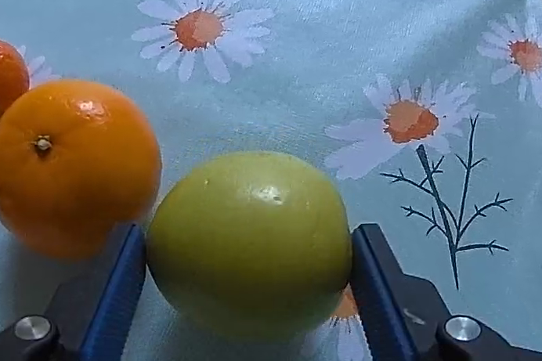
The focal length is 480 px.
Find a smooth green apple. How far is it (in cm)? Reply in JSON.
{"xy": [251, 246], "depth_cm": 10.2}
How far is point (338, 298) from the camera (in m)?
0.109
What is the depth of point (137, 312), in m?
0.149
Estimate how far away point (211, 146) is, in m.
0.180
